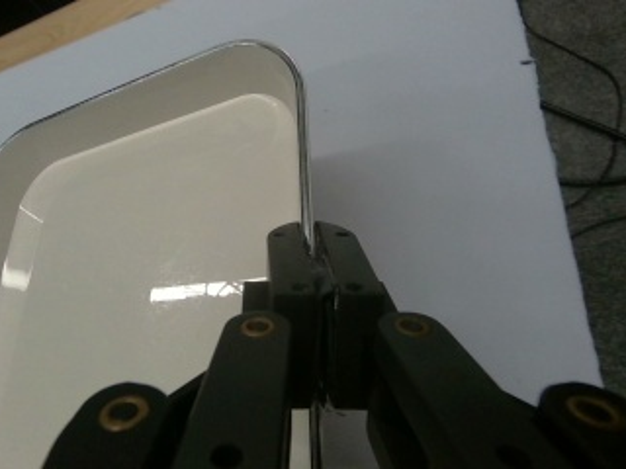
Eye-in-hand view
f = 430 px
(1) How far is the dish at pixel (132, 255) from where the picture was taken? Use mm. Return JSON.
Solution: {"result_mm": 181}
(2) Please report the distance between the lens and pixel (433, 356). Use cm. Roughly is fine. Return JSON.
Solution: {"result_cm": 7}
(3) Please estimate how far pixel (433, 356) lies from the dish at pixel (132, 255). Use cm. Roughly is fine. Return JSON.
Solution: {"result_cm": 15}
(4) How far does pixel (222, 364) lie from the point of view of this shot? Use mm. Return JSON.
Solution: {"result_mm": 61}
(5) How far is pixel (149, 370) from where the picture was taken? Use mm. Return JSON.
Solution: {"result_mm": 156}
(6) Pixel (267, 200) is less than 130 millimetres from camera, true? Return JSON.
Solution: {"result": false}
